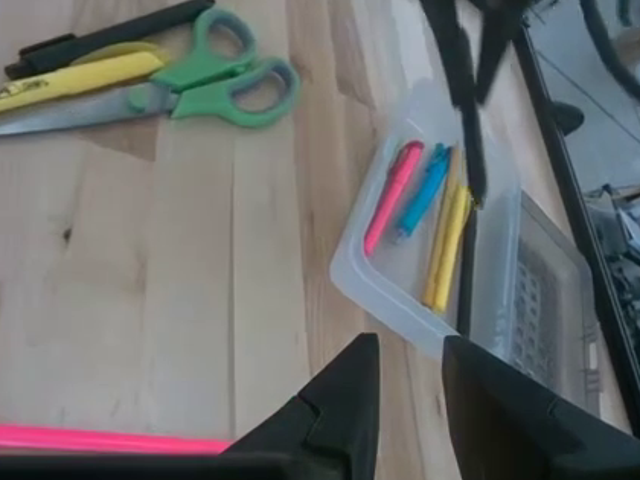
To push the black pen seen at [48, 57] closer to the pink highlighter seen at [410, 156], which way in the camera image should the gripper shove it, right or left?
right
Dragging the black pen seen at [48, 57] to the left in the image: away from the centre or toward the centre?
away from the centre
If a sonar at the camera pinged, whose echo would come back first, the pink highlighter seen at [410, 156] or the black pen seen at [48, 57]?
the black pen
